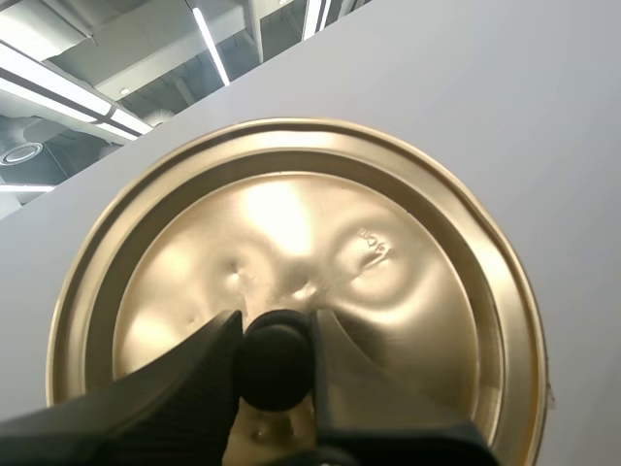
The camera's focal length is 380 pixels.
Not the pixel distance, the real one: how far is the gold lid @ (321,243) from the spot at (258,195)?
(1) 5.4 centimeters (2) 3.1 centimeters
2

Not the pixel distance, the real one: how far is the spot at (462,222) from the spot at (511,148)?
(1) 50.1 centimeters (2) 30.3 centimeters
2

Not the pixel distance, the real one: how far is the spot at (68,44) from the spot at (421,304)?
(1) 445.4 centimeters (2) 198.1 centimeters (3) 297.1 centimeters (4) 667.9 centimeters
2

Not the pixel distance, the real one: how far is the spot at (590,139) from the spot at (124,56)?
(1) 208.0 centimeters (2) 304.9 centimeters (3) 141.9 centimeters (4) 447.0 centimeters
1

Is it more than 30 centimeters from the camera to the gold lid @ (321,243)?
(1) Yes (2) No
2

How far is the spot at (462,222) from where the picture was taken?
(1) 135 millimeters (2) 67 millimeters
1

